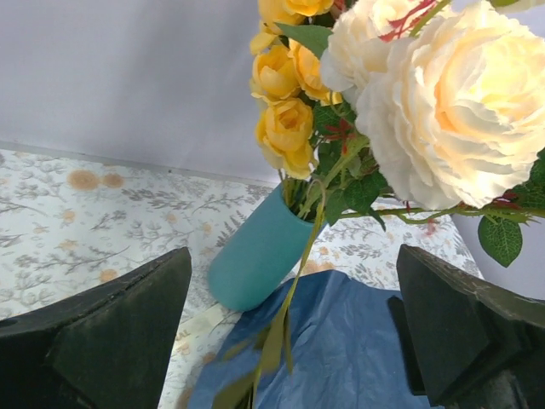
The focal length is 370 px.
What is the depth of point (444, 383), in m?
0.102
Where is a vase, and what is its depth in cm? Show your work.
Position in the image: (259, 256)
Edges: (236, 232), (286, 275)
Size in the image = sqrt((286 - 236)**2 + (275 - 232)**2) = 66 px
True size ~ 8.6 cm
Depth = focal length * true size / size in the image = 370 * 8.6 / 66 = 48.2 cm
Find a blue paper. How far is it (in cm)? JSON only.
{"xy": [349, 372], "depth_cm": 55.1}
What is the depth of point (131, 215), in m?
0.546
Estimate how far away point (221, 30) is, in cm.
47.9
